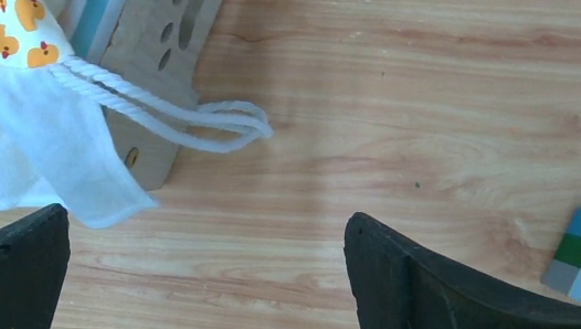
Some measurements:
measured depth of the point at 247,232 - 34.8 cm
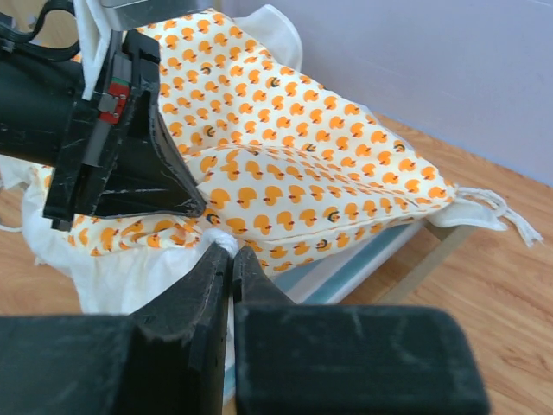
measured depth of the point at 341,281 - 40.1 cm
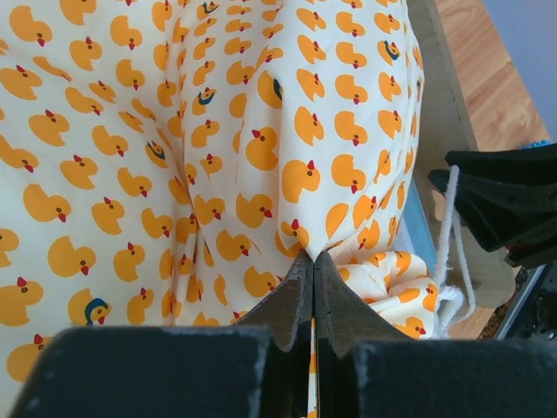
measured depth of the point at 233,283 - 18.4 cm
